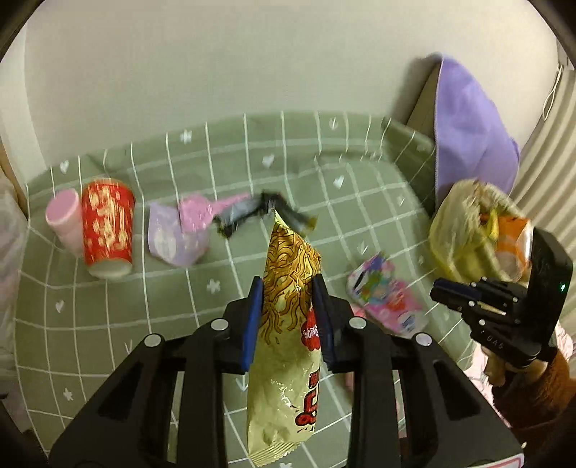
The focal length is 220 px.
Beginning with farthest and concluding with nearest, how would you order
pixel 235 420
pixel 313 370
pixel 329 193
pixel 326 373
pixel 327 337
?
pixel 329 193
pixel 326 373
pixel 235 420
pixel 313 370
pixel 327 337

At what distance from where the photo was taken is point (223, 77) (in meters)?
0.20

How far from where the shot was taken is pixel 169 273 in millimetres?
197

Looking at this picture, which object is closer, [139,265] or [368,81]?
[139,265]

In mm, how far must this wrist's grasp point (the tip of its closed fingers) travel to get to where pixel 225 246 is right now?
121

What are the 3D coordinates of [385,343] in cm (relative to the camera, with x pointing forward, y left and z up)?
(6.1, -3.3, -3.6)

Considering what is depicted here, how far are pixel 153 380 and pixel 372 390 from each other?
0.201 ft

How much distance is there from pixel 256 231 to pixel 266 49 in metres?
0.22

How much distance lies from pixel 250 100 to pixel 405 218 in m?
0.27

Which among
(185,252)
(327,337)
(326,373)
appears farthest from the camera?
(185,252)

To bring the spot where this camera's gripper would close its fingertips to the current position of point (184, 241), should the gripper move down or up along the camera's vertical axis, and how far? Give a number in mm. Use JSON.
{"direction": "up", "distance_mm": 27}

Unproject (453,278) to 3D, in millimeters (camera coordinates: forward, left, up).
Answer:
(242, -234, -62)

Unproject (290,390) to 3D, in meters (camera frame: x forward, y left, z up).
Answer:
(0.085, -0.002, -0.073)

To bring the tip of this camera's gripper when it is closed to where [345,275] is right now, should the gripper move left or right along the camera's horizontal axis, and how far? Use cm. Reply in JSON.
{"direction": "right", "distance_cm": 6.8}

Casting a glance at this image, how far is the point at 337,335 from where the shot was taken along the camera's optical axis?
67mm

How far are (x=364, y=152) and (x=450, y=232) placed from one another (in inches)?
6.83

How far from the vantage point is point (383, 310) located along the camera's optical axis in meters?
0.21

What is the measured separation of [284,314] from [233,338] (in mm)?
32

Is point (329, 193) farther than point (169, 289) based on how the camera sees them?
Yes

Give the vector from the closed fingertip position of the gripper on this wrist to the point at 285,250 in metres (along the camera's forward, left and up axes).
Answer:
(-0.016, 0.000, 0.027)

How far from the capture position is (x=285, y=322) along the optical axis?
9.5 cm

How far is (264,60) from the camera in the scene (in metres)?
0.20

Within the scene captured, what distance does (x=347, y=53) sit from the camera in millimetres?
214

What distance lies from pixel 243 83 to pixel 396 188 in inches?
10.20

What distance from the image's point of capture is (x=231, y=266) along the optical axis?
8.63 inches

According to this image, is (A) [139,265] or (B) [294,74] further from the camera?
(B) [294,74]

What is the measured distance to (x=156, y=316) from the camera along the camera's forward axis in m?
0.17
